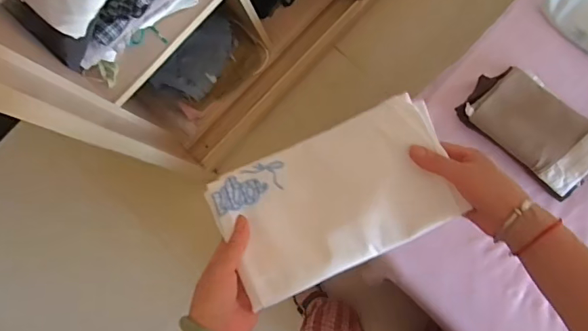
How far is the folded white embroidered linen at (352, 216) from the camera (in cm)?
47.7
